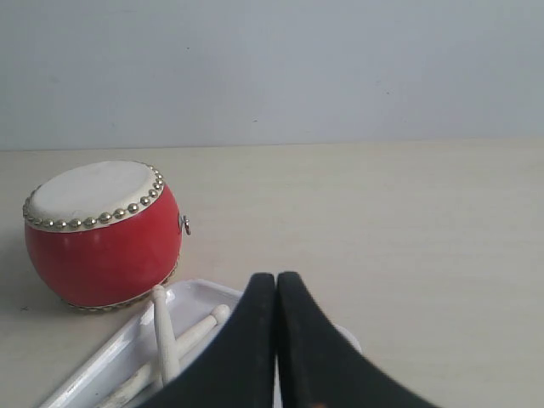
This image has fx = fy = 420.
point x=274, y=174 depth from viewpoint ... 24.5 inches
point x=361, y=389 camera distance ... 2.5 inches
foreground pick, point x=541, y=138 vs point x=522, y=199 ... point x=522, y=199
